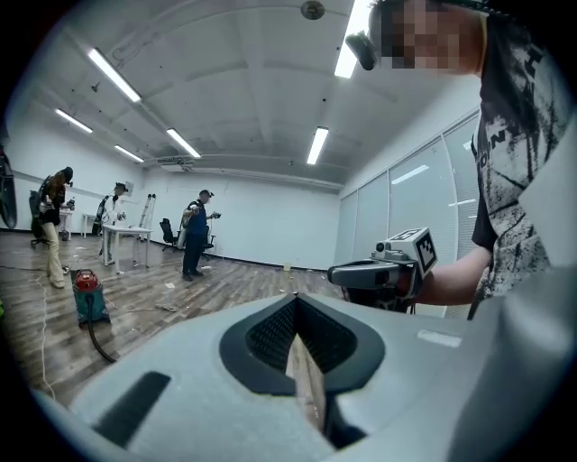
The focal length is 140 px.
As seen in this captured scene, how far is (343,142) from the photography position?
3.156 meters

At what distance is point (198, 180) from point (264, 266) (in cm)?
376.4

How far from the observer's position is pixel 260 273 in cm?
335.2

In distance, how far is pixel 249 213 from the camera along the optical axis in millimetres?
4185

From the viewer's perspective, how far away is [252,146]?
3.858 metres

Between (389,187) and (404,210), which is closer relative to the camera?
(404,210)

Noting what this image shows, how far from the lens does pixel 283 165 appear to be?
402.7 centimetres

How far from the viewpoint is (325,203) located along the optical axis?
4372 mm

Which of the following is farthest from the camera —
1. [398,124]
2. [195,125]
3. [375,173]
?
[195,125]

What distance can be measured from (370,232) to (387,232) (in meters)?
0.463

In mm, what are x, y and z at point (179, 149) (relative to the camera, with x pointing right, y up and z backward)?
(-3676, 2656, -3319)

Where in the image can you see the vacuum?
[88, 295]

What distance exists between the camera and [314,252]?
428.2 centimetres

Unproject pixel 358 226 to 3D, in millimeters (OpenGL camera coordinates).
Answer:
(1514, 105, -2971)

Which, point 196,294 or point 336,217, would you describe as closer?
point 196,294

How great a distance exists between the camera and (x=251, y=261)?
13.598ft

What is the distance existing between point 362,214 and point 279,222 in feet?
7.991

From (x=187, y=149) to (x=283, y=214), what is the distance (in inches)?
129.24
